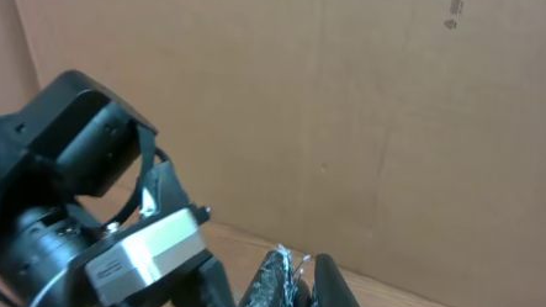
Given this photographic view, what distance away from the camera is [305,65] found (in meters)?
0.623

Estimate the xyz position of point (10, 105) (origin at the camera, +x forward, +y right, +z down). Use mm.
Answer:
(1009, -628, -118)

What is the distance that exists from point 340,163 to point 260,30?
0.261 meters

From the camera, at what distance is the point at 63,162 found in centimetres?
25.5

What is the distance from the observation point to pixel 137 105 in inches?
33.78

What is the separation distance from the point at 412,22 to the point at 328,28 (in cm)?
12.2

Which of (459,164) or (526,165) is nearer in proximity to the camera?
(526,165)

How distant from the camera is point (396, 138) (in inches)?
24.17

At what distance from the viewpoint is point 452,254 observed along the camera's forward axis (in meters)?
0.677

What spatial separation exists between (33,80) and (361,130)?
0.821 m

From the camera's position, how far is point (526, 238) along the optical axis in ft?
1.950

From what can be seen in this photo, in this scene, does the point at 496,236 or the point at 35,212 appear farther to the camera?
the point at 496,236

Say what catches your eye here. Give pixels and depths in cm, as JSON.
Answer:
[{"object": "brown cardboard wall", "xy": [413, 67], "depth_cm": 54.2}]

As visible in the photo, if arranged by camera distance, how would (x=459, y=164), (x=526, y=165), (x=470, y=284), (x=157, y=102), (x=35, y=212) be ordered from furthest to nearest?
1. (x=157, y=102)
2. (x=470, y=284)
3. (x=459, y=164)
4. (x=526, y=165)
5. (x=35, y=212)

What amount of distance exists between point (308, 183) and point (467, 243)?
29.2 centimetres

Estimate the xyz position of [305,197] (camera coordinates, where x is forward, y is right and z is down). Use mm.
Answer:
(771, 63, 84)

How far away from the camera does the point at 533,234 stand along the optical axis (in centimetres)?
58.7

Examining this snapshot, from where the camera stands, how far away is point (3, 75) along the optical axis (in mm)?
972
